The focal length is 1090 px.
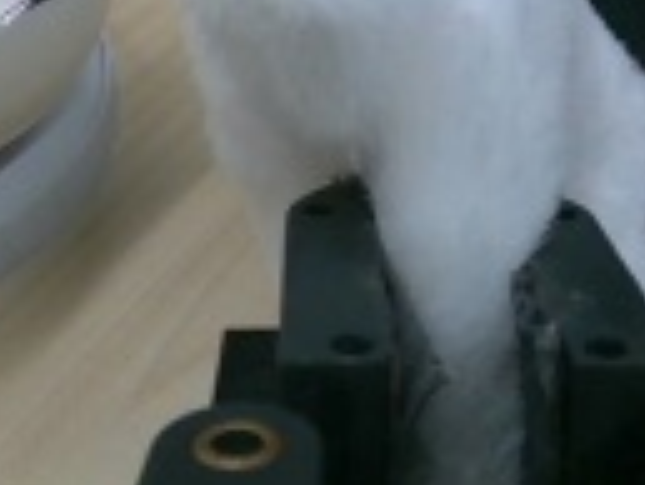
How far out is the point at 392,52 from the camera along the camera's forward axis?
0.109 meters

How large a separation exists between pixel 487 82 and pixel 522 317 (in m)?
0.028

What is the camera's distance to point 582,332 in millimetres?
83

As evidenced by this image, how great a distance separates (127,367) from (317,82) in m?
0.154

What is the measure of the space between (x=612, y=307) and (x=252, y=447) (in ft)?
0.104

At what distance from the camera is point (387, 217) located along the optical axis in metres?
0.108

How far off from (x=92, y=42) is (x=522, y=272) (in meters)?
0.184

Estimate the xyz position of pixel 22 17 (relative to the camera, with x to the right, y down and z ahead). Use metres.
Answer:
(-0.063, -0.048, 0.229)

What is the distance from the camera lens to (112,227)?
0.932 feet

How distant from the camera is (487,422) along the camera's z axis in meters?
0.095

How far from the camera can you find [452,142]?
0.107 m

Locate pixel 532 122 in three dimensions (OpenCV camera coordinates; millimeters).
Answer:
(22, -12, 111)

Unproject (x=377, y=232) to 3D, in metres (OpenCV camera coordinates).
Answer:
(0.005, -0.001, 0.105)

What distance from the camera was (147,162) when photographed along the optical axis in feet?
0.991

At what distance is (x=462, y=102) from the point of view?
4.25 inches

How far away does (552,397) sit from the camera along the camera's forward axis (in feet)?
0.268
